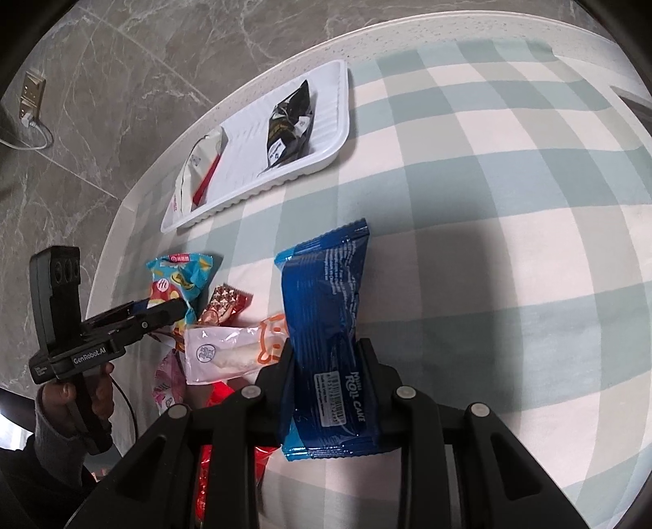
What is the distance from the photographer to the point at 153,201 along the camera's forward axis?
45.5 centimetres

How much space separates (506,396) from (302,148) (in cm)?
24.1

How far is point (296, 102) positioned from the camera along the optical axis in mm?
222

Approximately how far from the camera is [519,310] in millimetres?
99

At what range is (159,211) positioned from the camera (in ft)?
1.324

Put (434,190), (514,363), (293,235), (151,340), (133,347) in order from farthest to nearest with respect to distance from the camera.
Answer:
(133,347), (151,340), (293,235), (434,190), (514,363)

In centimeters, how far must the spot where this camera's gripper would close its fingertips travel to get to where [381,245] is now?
7.0

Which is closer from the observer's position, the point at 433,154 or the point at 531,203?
the point at 531,203

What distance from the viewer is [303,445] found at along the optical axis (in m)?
0.096

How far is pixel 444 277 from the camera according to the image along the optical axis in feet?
0.412

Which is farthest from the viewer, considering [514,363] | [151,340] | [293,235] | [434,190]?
[151,340]

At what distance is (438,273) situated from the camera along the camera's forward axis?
0.419 feet

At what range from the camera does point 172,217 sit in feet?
0.951

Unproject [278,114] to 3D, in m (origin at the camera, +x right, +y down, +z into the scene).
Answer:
(-0.046, -0.159, 0.197)

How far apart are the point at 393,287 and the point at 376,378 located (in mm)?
63

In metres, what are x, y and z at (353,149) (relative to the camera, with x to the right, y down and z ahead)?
(0.023, -0.112, 0.191)

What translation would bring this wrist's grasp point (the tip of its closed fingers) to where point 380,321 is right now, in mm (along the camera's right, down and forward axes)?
(29, -14, 6)

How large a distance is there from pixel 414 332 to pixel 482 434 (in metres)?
0.074

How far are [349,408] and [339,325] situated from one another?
0.122 ft

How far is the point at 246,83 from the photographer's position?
271mm

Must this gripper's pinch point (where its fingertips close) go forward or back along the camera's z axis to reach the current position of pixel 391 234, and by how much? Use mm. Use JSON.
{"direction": "forward", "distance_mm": 20}

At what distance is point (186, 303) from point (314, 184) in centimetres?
15.2

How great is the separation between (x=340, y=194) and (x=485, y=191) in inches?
4.12

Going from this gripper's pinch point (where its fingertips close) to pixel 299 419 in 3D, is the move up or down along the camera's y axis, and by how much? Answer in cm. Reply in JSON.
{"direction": "down", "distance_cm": 2.4}

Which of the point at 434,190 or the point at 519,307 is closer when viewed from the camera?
the point at 519,307

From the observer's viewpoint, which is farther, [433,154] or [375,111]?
[375,111]

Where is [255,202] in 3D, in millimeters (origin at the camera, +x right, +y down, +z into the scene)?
(-70, -77, 231)
